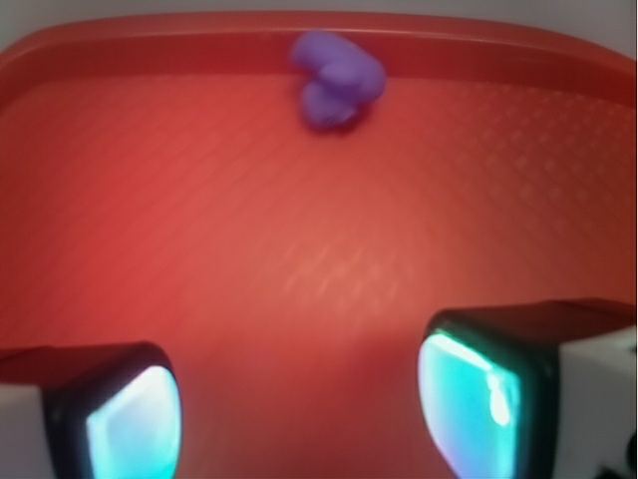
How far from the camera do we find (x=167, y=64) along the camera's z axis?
0.429 feet

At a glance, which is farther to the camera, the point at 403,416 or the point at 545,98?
the point at 545,98

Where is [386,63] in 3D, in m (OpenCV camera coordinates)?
(0.033, -0.072, 0.128)

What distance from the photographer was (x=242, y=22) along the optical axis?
0.405ft

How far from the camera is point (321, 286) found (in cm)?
11.1

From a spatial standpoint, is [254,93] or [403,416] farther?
[254,93]

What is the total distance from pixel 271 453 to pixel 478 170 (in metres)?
0.12

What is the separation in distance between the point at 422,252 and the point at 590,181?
0.249 feet

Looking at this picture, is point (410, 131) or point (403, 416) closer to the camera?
point (403, 416)

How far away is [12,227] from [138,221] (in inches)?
2.09

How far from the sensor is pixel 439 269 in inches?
4.40

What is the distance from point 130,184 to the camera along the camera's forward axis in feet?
0.40

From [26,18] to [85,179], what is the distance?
0.270 ft

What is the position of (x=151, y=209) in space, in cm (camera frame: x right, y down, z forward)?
(-5.6, -1.3, 12.0)

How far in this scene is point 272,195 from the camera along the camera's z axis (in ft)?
0.39

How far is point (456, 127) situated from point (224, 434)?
137mm

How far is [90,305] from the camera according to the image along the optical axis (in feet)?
0.37

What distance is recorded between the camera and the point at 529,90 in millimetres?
129

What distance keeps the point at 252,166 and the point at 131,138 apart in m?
0.05

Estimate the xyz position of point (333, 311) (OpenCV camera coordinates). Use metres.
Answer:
(0.010, 0.022, 0.109)

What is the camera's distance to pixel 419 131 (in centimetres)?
12.5
